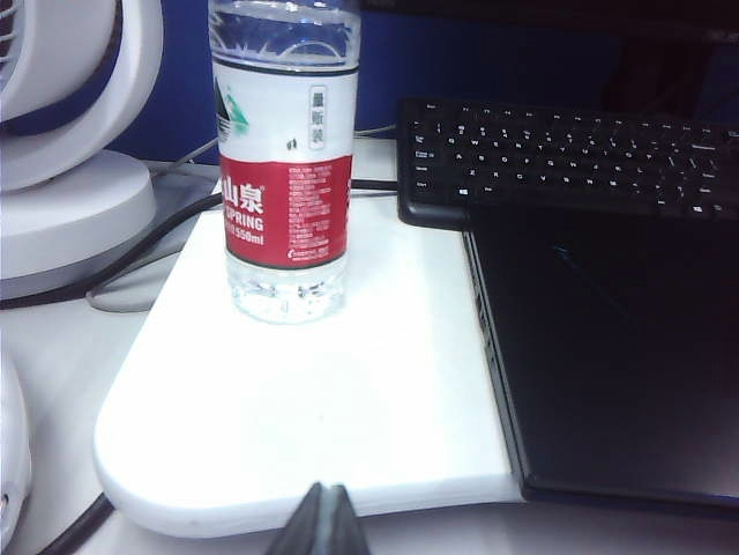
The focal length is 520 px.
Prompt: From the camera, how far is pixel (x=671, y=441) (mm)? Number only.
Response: 206

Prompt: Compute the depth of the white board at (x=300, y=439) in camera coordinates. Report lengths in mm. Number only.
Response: 211

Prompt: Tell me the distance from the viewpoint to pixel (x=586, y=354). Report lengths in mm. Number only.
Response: 246

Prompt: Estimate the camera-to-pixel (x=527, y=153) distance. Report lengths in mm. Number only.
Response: 434

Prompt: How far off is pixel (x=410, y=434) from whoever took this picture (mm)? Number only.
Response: 218

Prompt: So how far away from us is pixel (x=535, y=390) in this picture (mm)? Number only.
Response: 223

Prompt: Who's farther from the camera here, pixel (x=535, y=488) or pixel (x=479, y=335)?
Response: pixel (x=479, y=335)

